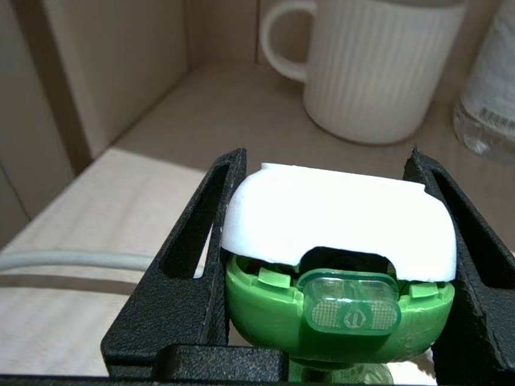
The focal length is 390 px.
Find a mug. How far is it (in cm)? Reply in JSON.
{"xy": [386, 12], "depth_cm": 21.4}
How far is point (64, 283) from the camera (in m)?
0.17
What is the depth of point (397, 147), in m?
0.27
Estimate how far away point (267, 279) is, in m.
0.07
